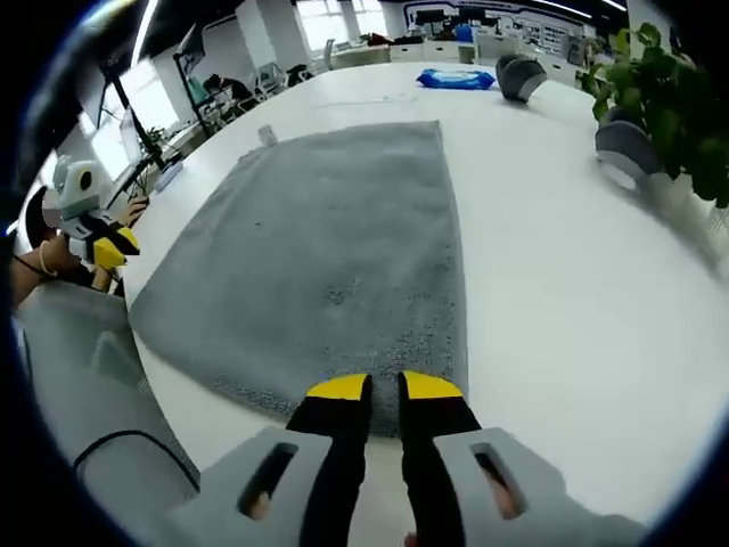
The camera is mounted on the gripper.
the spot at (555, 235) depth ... 15.9 centimetres
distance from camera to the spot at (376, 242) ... 18.1 centimetres
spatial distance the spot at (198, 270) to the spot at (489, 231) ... 28.6 centimetres
